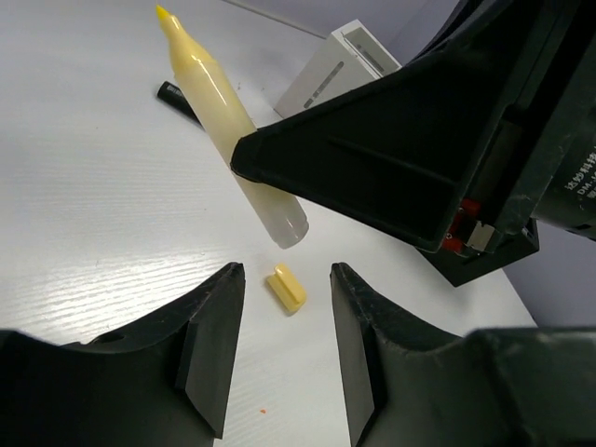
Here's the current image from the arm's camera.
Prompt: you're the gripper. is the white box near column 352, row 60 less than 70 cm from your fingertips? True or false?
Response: true

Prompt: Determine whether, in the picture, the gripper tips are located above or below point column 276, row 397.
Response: above

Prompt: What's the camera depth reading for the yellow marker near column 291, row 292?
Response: roughly 33.7 cm

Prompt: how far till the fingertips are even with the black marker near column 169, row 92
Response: roughly 26.8 cm

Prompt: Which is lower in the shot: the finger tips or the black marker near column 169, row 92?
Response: the finger tips

